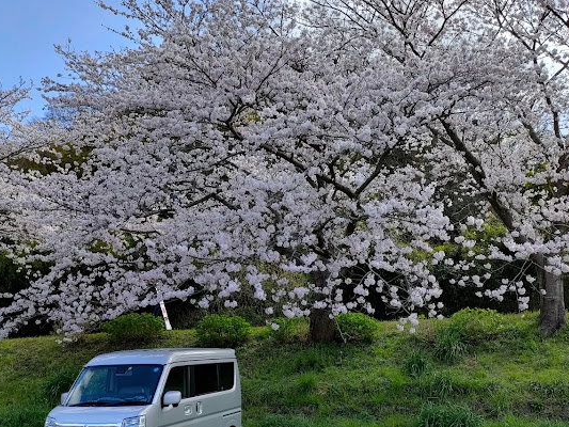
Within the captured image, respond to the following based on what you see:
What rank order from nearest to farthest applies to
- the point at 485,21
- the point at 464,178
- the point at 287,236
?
the point at 287,236 → the point at 485,21 → the point at 464,178

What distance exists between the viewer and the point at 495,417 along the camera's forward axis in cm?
790

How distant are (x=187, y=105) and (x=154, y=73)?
1153 mm

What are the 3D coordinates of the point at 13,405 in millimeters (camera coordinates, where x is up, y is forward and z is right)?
(-3344, 9995, -4733)

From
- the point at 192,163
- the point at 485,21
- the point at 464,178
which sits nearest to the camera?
the point at 192,163

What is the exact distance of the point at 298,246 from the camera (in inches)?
268

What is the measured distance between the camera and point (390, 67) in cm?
779

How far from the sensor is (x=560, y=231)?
25.9 feet

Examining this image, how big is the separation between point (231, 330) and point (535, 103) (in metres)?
6.50

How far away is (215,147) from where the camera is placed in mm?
7073

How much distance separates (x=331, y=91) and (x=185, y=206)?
8.08ft

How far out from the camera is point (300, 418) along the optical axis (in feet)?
26.3

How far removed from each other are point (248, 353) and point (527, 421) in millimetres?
4938

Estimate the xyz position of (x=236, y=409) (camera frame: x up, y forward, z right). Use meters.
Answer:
(-2.45, 7.15, -0.60)

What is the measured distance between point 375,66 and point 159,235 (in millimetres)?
3758

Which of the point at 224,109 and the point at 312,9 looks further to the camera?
the point at 312,9

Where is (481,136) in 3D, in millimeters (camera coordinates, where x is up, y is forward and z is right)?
(1223, 9357, 3137)

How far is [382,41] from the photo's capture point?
27.2ft

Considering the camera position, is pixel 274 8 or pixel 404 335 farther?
pixel 404 335

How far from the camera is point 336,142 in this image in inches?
257

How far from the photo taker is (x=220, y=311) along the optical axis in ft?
42.6

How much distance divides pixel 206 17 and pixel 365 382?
19.0 ft

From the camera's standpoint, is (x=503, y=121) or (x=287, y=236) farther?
(x=503, y=121)
